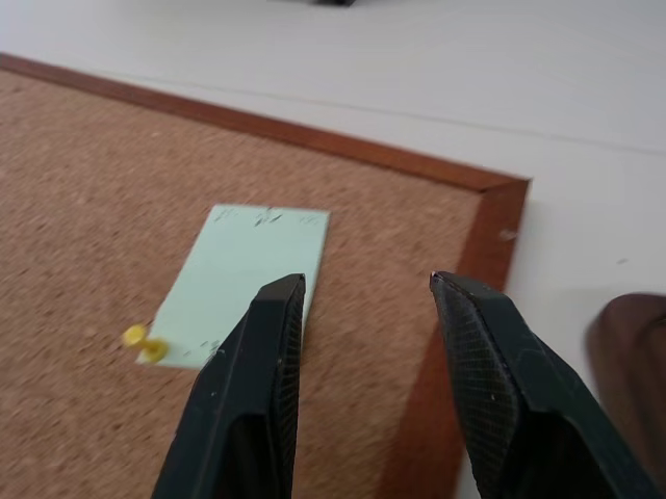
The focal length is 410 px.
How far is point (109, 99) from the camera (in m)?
0.248
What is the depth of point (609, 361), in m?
0.129
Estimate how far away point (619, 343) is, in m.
0.130
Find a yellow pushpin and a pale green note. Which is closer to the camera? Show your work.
Yellow pushpin: at (153, 348), depth ~ 12.4 cm
Pale green note: at (248, 246), depth ~ 15.8 cm
Comparison: 12.4 < 15.8
Closer to the camera: yellow pushpin
